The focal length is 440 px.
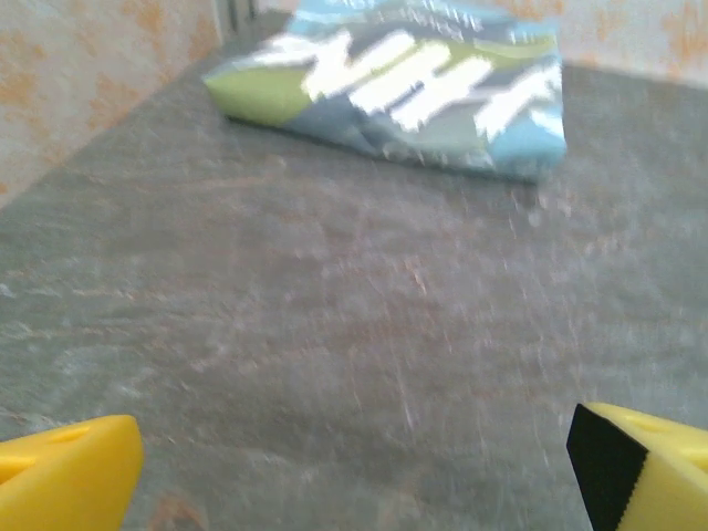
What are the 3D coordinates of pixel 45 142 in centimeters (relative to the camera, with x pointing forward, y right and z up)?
(31.0, -21.8, 8.9)

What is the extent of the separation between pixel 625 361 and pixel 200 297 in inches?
7.56

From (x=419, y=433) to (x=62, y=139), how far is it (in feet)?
1.078

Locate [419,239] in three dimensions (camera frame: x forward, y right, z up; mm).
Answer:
(232, 38, 14)

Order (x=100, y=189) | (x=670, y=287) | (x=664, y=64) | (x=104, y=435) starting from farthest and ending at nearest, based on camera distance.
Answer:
(x=664, y=64) > (x=100, y=189) > (x=670, y=287) > (x=104, y=435)

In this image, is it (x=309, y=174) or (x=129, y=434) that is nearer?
(x=129, y=434)

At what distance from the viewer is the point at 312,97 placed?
26.1 centimetres

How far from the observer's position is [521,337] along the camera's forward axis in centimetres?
19.4

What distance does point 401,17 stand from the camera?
0.335 m

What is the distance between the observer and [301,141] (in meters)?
0.290

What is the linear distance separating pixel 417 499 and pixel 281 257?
4.94 inches

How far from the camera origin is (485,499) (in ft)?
0.491

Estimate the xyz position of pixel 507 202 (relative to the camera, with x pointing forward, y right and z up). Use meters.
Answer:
(0.255, 0.093, 0.037)

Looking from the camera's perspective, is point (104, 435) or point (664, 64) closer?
point (104, 435)

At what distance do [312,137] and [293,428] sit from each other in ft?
0.636

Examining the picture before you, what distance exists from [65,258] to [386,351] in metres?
0.165

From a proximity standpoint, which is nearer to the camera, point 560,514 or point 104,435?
point 104,435

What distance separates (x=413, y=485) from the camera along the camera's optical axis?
0.498ft

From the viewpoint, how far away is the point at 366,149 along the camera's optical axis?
10.75 inches

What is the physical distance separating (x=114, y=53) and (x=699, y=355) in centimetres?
42.7

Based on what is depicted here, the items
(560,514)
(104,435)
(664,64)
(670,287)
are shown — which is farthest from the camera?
(664,64)

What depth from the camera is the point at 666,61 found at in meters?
0.380

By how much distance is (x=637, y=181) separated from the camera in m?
0.274
